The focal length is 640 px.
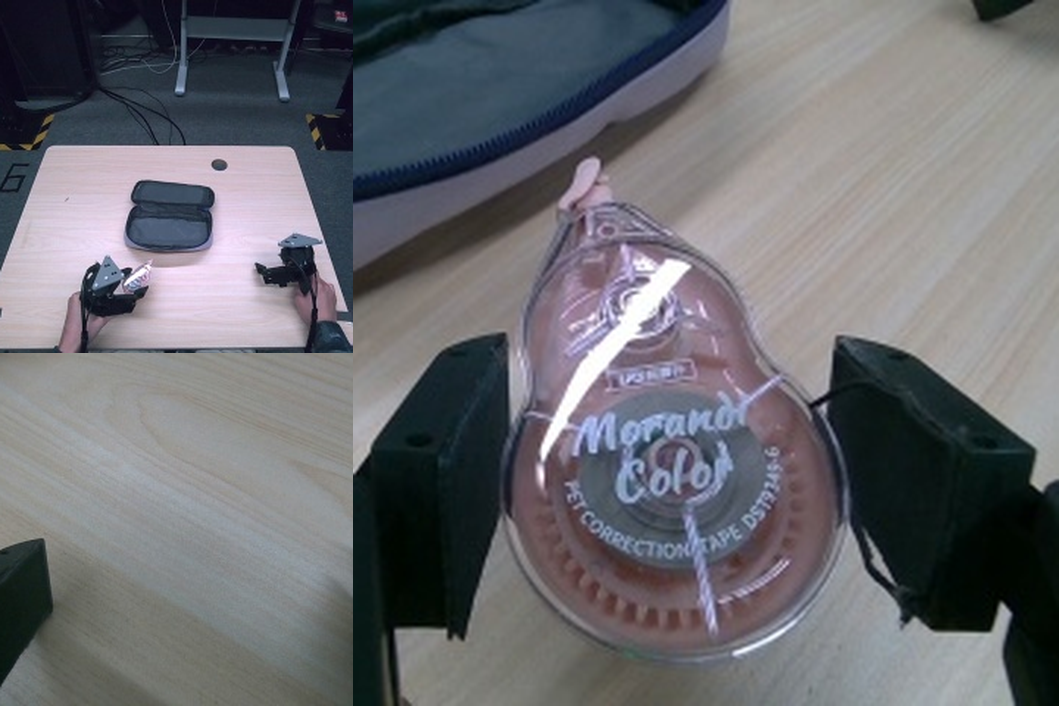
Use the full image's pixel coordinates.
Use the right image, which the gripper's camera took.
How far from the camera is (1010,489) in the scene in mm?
78

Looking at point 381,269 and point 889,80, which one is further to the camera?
point 889,80

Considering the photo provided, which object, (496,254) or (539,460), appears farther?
(496,254)

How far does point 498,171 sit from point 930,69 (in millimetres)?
199

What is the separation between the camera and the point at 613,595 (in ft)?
0.248

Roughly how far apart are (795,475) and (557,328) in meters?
0.038

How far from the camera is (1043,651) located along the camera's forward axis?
71 mm

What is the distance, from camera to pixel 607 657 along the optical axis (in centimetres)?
13.0

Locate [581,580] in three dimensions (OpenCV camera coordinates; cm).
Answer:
(-1.5, 2.8, 7.6)

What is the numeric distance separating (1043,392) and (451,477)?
0.553 feet

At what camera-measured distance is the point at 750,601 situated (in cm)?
7.8

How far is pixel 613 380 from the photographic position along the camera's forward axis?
83mm

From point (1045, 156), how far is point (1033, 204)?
0.029 meters

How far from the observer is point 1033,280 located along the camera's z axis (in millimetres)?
213

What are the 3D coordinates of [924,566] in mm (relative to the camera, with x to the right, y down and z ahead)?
(27, 26, 83)

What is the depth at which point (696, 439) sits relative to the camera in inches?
3.14

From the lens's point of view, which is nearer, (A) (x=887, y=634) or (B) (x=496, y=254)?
(A) (x=887, y=634)

